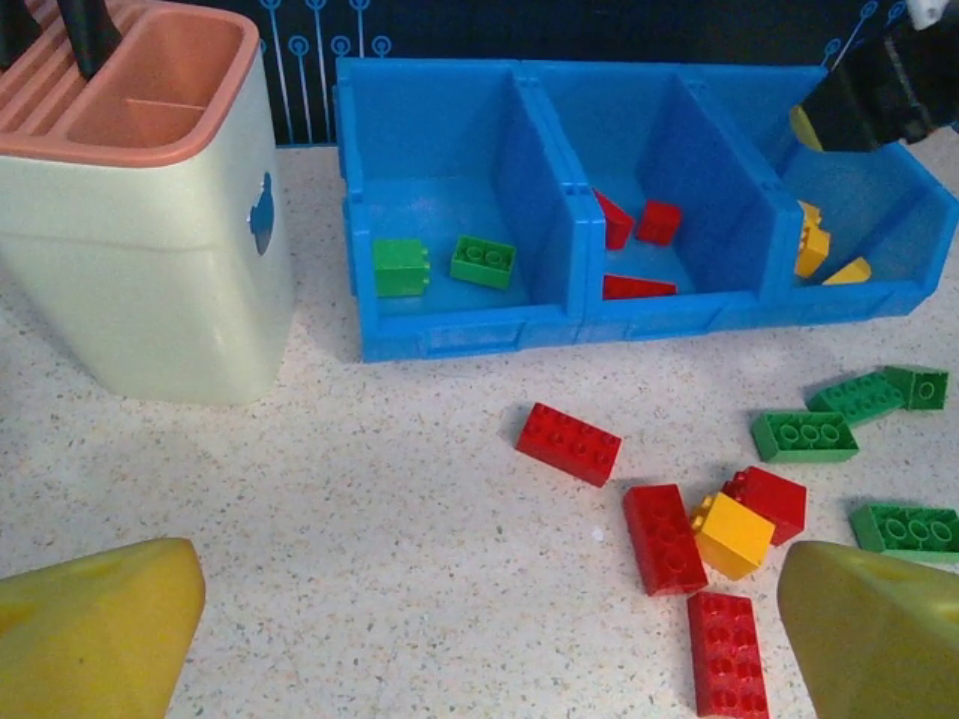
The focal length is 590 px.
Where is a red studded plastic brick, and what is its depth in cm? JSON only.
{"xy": [571, 445], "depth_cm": 38.6}
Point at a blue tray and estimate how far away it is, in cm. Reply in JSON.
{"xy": [495, 150], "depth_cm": 52.9}
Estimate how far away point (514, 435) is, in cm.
40.8
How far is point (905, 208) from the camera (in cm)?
47.2
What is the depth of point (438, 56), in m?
0.56
